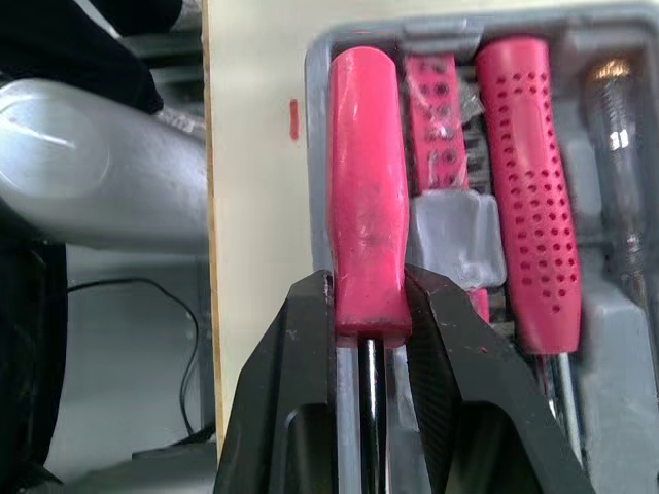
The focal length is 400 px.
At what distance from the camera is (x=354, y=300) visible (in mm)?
85

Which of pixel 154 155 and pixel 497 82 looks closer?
pixel 497 82

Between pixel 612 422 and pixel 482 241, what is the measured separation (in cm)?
6.5

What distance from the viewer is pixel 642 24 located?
0.126 meters

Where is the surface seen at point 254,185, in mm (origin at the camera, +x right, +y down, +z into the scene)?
(-29, -24, 151)

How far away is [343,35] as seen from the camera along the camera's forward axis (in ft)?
0.433

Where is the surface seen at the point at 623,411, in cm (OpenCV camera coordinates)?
(8.6, 4.8, 11.7)

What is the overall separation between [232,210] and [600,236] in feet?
0.418

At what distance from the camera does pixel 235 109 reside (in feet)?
0.510

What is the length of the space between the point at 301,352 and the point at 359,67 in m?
0.082

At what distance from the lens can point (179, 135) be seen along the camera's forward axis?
0.906 ft

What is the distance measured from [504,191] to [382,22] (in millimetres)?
68

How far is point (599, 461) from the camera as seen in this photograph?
116mm

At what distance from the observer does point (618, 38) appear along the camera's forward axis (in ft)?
0.421

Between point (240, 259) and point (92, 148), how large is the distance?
0.456ft

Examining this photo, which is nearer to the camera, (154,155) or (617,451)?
(617,451)

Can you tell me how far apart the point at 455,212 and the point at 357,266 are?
2.04 inches

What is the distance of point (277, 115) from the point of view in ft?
0.501

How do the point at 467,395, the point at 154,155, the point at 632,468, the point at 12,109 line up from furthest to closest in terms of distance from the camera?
the point at 154,155
the point at 12,109
the point at 632,468
the point at 467,395

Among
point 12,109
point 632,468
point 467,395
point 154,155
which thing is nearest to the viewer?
point 467,395

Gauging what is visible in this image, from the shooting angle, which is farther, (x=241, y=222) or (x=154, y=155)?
(x=154, y=155)

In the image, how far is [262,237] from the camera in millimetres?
148

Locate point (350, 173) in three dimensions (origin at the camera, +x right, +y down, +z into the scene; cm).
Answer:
(0.4, -1.9, 9.9)
